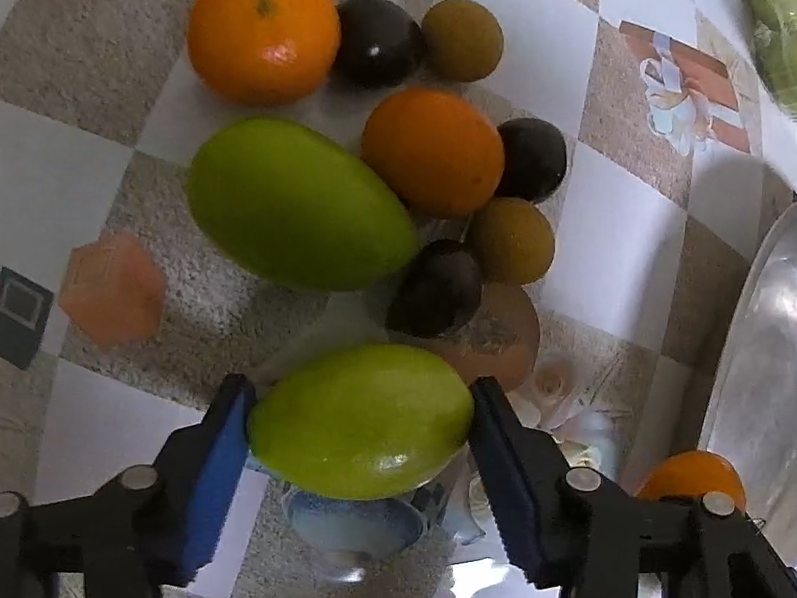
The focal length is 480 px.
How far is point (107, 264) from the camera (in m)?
0.118
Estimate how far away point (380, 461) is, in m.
0.099
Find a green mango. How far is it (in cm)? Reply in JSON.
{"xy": [359, 418], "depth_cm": 10.0}
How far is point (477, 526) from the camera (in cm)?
13.8
